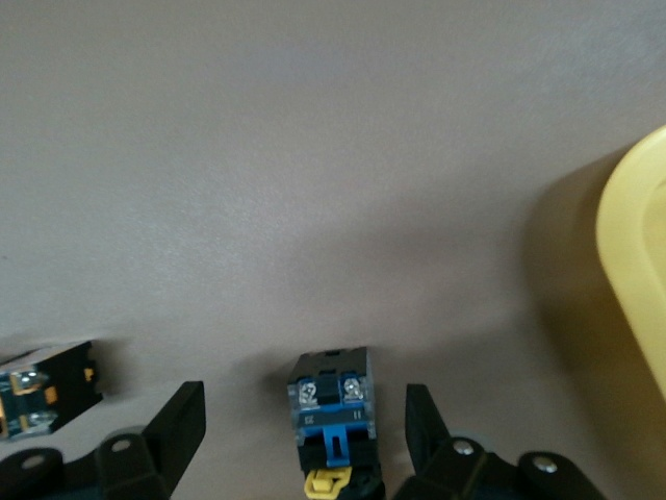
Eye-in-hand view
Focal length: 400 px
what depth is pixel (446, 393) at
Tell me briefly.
Close to 173 mm.
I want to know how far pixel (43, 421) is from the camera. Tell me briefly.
Roughly 155 mm from the viewpoint.
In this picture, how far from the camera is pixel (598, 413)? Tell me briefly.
Maybe 165 mm.
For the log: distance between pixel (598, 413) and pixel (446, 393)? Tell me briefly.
62 mm or so.
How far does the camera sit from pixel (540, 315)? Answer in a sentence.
I'd estimate 165 mm.
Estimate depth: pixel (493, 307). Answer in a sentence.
I'd estimate 168 mm.
